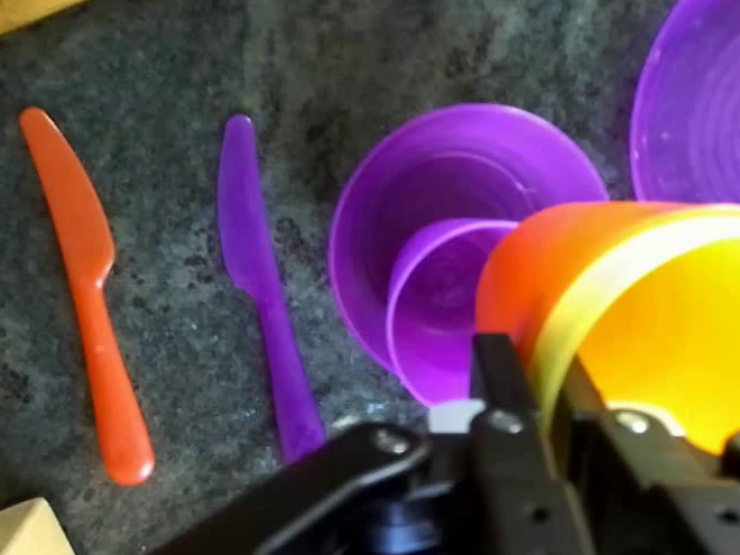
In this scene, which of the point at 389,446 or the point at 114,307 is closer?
the point at 389,446

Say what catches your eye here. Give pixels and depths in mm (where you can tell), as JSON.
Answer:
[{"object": "orange cup", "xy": [530, 273]}, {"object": "purple knife", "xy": [261, 279], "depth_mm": 374}, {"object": "orange knife", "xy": [88, 288], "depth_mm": 365}, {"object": "purple cup", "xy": [443, 312], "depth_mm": 384}, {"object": "purple bowl", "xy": [418, 160], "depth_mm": 368}]

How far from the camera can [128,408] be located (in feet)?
1.233

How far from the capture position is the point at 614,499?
11.7cm

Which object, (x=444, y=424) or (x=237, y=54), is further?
(x=237, y=54)

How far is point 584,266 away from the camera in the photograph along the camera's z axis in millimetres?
151

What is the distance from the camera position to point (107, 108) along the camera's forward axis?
0.359 metres

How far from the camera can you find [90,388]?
37.8cm

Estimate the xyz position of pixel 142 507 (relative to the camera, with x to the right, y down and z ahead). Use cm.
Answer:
(-10.9, 11.0, 39.0)

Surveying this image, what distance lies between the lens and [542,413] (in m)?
0.143

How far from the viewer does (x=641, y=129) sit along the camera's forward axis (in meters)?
0.376

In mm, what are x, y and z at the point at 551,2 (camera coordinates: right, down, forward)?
(80, -122, 370)

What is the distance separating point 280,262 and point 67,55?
0.127m

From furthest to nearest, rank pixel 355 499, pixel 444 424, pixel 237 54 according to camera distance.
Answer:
pixel 237 54
pixel 444 424
pixel 355 499

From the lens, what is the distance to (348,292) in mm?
351

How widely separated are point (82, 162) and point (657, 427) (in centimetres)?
30.0

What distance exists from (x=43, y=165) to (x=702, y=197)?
0.299 metres
